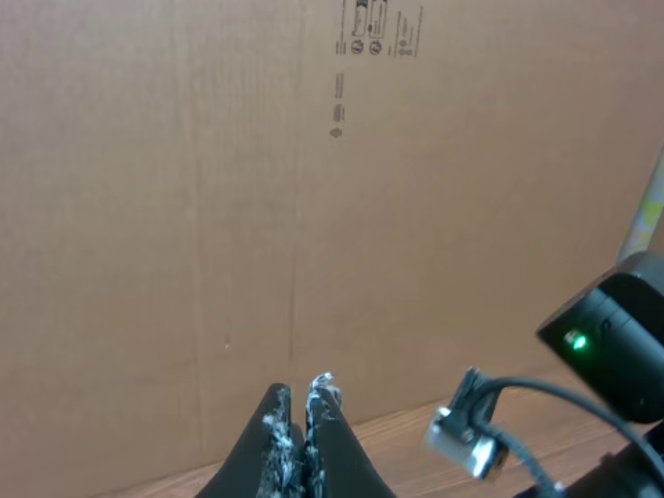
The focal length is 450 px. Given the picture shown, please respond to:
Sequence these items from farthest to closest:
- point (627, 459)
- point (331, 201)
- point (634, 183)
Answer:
1. point (634, 183)
2. point (331, 201)
3. point (627, 459)

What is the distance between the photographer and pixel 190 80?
1.563ft

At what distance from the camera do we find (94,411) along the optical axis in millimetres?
589

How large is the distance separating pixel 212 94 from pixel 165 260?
0.21 meters

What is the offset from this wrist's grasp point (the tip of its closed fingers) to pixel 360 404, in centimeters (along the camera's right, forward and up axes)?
(5.5, 70.1, -24.1)

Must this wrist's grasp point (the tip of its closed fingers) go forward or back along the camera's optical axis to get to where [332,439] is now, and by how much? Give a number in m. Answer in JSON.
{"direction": "back", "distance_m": 0.026}

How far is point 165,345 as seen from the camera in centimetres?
59.5

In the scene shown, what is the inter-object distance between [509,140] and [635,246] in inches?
18.27

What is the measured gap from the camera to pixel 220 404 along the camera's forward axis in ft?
2.20

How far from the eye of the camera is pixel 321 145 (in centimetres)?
57.2

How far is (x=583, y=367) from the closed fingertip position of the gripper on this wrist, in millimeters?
188

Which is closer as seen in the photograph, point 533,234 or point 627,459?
point 627,459

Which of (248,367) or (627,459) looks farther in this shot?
(248,367)

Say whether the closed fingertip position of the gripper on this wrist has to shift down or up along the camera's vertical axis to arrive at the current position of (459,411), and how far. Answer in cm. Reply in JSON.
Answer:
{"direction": "down", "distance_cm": 5.9}

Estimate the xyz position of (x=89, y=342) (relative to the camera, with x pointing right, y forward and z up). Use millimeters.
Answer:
(-307, 549, -118)

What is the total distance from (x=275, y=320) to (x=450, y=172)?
333mm

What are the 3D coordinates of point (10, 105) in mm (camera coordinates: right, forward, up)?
(-313, 417, 140)

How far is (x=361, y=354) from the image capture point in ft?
2.46

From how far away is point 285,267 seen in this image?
24.62 inches

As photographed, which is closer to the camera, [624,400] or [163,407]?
[624,400]

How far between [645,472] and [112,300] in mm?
530

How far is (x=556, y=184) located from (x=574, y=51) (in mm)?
206

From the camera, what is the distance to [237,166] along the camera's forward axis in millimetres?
538

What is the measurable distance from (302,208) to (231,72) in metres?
0.19

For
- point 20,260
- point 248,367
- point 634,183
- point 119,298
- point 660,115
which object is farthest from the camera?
point 634,183

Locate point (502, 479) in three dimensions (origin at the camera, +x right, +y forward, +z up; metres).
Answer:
(0.271, 0.726, -0.367)

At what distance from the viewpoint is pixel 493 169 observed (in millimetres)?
695
